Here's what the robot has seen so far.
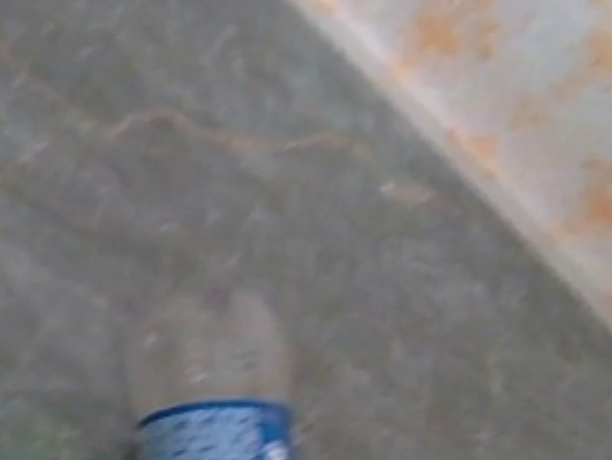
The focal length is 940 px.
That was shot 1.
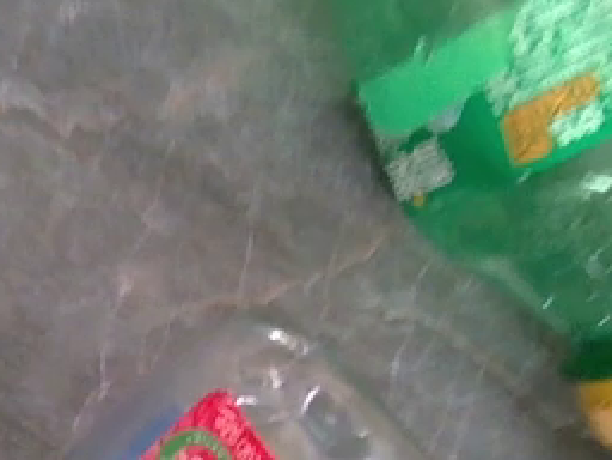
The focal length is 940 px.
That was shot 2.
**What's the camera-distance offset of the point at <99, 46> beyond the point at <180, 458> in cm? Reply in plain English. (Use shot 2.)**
From the camera, the point at <99, 46> is more distant than the point at <180, 458> by 5.4 centimetres.

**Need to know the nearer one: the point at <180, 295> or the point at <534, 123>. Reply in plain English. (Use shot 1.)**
Of the point at <180, 295> and the point at <534, 123>, nearest the camera position is the point at <180, 295>.

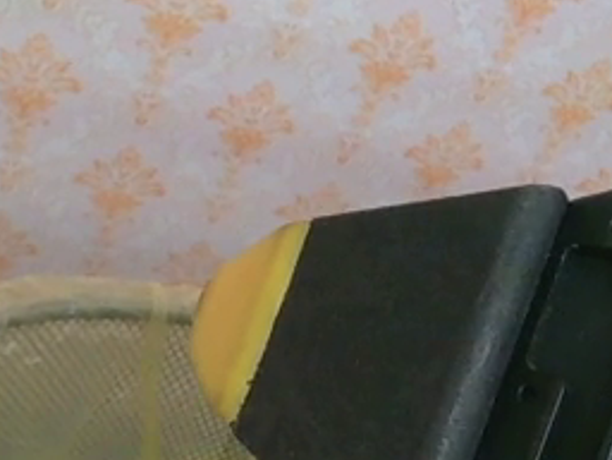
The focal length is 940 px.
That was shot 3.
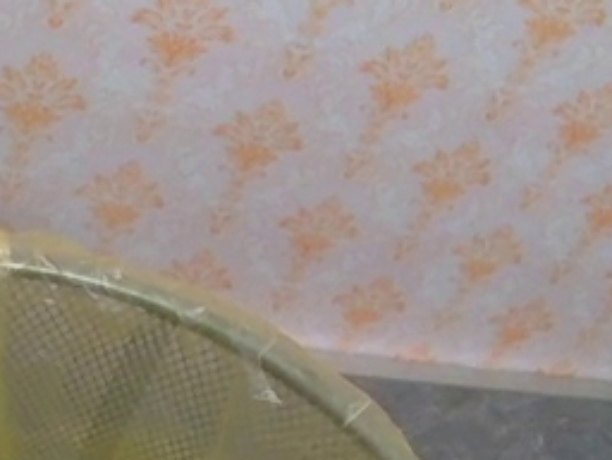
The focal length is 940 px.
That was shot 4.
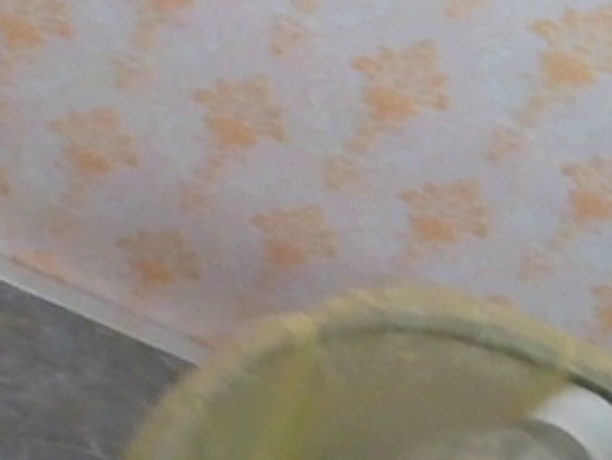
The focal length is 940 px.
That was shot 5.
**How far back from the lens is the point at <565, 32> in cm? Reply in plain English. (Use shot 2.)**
The point at <565, 32> lies at roughly 17.1 centimetres from the camera.

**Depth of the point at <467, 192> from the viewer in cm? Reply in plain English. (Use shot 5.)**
From the look of it, the point at <467, 192> is 60.6 centimetres from the camera.

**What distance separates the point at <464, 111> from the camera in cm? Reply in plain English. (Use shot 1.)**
Seen from the camera, the point at <464, 111> lies at a depth of 59.3 centimetres.

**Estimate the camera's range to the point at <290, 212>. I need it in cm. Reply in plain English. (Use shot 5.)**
The z-distance from the camera to the point at <290, 212> is 61.9 centimetres.

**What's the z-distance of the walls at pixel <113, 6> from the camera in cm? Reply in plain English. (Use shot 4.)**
The z-distance from the camera to the walls at pixel <113, 6> is 51.4 centimetres.

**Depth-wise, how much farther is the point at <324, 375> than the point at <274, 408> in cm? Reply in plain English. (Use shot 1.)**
From the camera, the point at <324, 375> is more distant than the point at <274, 408> by 9.9 centimetres.

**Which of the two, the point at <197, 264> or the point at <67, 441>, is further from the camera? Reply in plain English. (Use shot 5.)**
From the camera's viewpoint, the farther of the point at <197, 264> and the point at <67, 441> is the point at <197, 264>.

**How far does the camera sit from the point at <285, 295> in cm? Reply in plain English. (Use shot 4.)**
From where the picture was taken, the point at <285, 295> is about 70.3 centimetres away.

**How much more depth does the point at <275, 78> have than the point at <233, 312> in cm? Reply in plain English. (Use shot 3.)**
The point at <275, 78> sits deeper in the scene than the point at <233, 312>, by 44.1 centimetres.

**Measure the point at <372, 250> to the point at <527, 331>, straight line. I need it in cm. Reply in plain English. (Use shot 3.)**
Taking depth into account, the point at <372, 250> and the point at <527, 331> are 2.5 centimetres apart.

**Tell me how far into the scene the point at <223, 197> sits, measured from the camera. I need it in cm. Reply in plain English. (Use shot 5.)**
From the lens, the point at <223, 197> is about 61.4 centimetres away.

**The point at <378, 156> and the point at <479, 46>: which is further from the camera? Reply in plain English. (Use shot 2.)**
Between the point at <378, 156> and the point at <479, 46>, the greater distance from the camera belongs to the point at <378, 156>.

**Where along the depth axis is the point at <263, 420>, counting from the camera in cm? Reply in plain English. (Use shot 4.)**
Seen from the camera, the point at <263, 420> lies at a depth of 27.4 centimetres.

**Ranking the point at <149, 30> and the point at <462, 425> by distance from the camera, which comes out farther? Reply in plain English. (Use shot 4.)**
Given the point at <149, 30> and the point at <462, 425>, the farther one from the lens is the point at <462, 425>.

